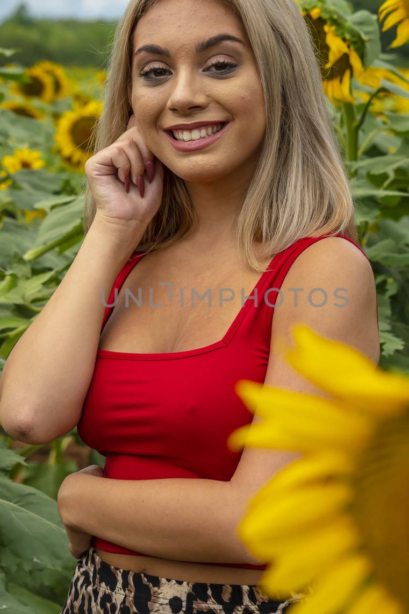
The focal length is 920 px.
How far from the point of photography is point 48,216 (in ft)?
7.26

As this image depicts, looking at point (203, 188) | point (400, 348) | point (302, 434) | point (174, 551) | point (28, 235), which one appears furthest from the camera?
point (28, 235)

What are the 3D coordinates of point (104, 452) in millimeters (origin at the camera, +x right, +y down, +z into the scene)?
(-159, 231, 1471)

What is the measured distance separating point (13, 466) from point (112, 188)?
0.90 m

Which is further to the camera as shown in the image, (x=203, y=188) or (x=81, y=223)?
(x=81, y=223)

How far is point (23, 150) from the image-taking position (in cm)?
415

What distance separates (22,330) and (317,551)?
1.74 metres

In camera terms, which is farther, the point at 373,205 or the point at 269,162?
the point at 373,205

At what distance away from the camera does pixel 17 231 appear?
3.01 m

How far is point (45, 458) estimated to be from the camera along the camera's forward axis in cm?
400

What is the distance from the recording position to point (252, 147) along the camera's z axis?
1.43 meters

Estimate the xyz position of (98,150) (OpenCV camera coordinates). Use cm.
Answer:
(-19, -28, 168)

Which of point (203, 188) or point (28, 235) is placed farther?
point (28, 235)

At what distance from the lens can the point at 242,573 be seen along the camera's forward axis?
126 centimetres

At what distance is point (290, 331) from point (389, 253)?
37.2 inches

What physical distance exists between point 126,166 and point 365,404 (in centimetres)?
127

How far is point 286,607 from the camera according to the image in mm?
1240

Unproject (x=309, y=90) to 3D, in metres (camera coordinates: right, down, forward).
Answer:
(0.17, -0.35, 1.48)

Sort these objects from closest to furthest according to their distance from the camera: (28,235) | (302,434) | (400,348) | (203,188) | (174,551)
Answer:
(302,434) → (174,551) → (203,188) → (400,348) → (28,235)

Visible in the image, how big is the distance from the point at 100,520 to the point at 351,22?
4.51 feet

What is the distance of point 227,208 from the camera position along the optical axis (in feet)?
5.06

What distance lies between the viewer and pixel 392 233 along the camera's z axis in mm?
2469

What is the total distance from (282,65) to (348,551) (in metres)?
1.15
